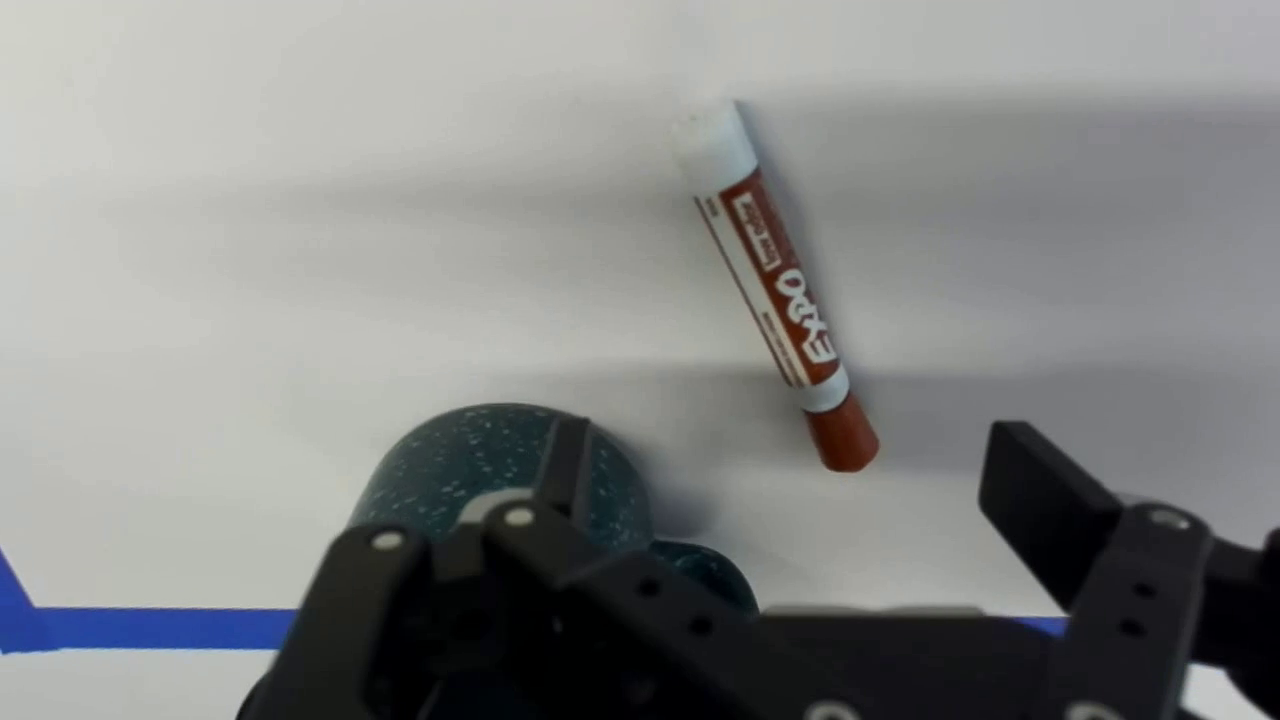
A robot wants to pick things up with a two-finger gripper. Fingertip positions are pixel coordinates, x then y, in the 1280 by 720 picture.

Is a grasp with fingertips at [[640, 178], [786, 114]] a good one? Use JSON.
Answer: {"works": false, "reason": "off_balance"}

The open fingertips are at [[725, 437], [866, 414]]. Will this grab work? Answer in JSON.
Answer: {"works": false, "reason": "off_balance"}

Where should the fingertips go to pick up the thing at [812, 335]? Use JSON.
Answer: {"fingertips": [[719, 332], [849, 276]]}

